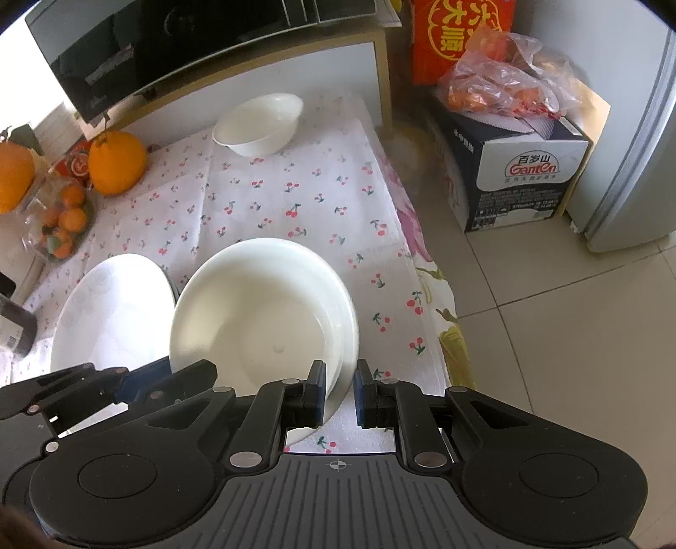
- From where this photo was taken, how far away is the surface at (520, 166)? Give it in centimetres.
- About 46.1 cm
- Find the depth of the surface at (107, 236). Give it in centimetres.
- About 34.7 cm
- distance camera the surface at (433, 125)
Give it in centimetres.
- About 57.4 cm
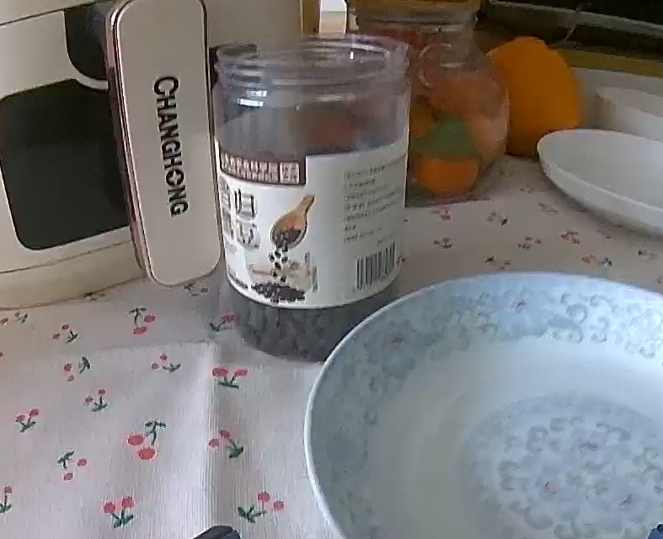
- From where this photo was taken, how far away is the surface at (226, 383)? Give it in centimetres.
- About 23.7 cm
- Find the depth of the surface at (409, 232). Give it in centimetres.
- About 34.6 cm
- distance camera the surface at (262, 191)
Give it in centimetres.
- About 21.9 cm
